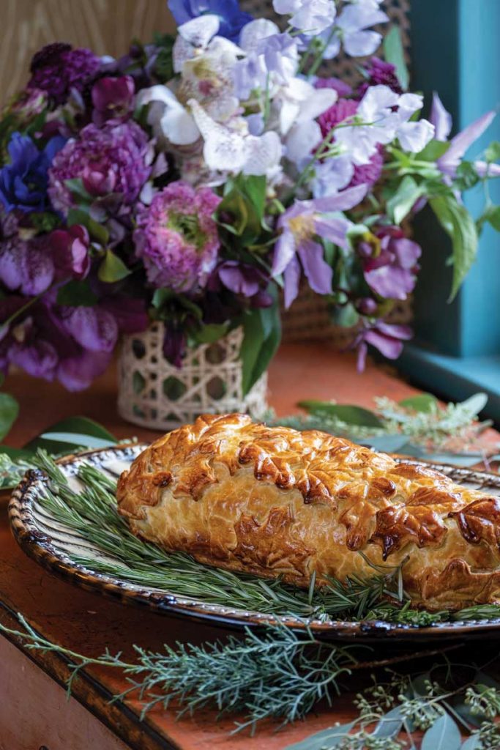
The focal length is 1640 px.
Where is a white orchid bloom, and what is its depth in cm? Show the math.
Pixel: (236, 146)
Opposite edges: (192, 116), (277, 165)
Apparent size = sqrt((277 - 192)**2 + (165 - 116)**2) = 98 px
Physical size ~ 7.6 cm
Depth = focal length * physical size / apparent size = 1640 * 7.6 / 98 = 127.2 cm
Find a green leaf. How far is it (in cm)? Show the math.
Pixel: (458, 236)
Opposite edges: (449, 194), (454, 298)
Apparent size = sqrt((454 - 449)**2 + (298 - 194)**2) = 104 px
Physical size ~ 9.0 cm
Depth = focal length * physical size / apparent size = 1640 * 9.0 / 104 = 141.9 cm
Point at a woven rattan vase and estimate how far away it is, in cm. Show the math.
Pixel: (185, 384)
Opposite edges: (119, 379), (266, 384)
Apparent size = sqrt((266 - 119)**2 + (384 - 379)**2) = 147 px
Physical size ~ 12.5 cm
Depth = focal length * physical size / apparent size = 1640 * 12.5 / 147 = 139.5 cm
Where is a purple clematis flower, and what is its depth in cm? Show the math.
Pixel: (307, 244)
Opposite edges: (285, 305), (359, 185)
Apparent size = sqrt((359 - 285)**2 + (305 - 185)**2) = 141 px
Physical size ~ 11.2 cm
Depth = focal length * physical size / apparent size = 1640 * 11.2 / 141 = 130.3 cm
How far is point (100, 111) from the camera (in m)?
1.321
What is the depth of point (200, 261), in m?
1.296
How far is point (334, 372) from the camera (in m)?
1.631
